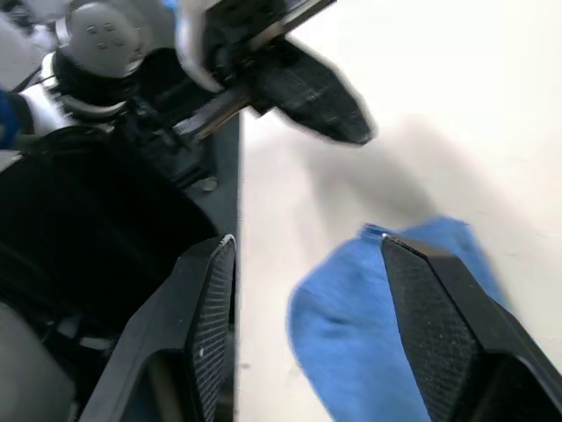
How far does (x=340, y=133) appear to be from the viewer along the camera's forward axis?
148mm

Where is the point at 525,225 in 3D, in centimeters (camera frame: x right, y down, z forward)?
(13.2, 0.8, 18.2)

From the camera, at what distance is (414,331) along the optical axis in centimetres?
8.0

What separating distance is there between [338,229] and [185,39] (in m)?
0.153

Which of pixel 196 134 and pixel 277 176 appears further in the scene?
pixel 277 176

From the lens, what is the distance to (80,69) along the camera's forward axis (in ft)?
0.791

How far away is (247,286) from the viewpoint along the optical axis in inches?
10.01

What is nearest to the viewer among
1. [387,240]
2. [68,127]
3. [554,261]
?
[387,240]

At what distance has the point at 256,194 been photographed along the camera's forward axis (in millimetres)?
316

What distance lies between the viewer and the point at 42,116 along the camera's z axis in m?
0.266

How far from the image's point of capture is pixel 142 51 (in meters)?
0.230

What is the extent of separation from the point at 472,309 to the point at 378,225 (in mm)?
168

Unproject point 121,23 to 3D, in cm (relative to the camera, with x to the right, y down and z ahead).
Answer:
(-9.9, -11.7, 21.4)

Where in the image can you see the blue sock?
[369,325]

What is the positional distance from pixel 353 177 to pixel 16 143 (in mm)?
261

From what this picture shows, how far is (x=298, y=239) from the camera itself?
0.259 m

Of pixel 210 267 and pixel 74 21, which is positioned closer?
pixel 210 267

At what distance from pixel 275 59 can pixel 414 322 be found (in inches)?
5.34
